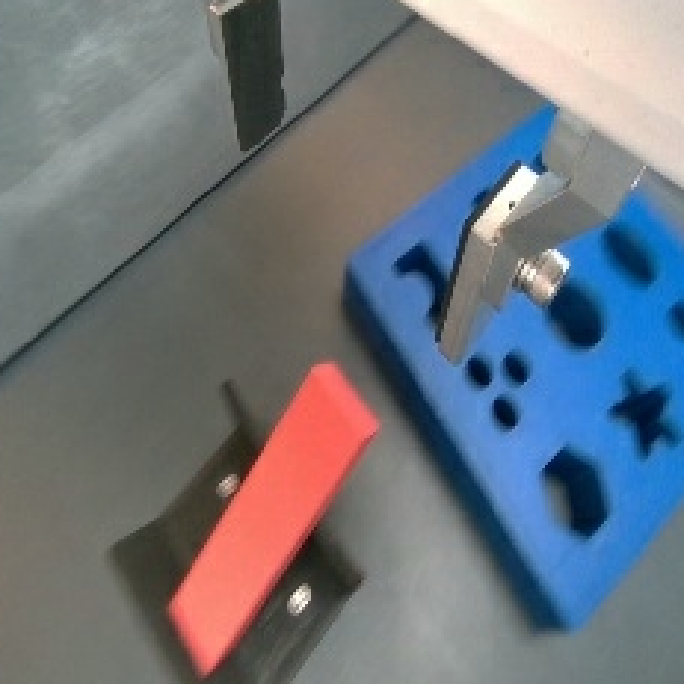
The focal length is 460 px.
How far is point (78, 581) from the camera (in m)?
0.312
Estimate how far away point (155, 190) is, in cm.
39.8
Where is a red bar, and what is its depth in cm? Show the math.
Pixel: (327, 427)
Endpoints: (234, 498), (301, 543)
Size in the image = sqrt((301 - 234)^2 + (543 - 498)^2) = 81 px
Actual size: about 4.4 cm
Distance = focal length * actual size / size in the image = 460 * 4.4 / 81 = 25.0 cm
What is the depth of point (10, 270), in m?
0.354
